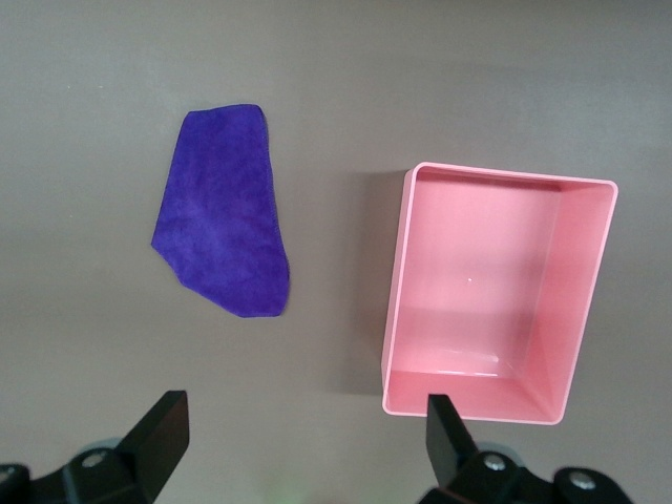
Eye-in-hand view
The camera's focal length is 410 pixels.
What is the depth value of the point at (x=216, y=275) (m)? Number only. 0.581
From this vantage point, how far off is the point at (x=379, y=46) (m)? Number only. 0.518
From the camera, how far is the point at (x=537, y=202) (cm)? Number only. 56.2
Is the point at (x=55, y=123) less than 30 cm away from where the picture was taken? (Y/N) N
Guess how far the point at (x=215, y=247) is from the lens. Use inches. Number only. 22.5
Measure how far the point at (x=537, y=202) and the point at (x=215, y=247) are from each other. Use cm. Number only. 45.3
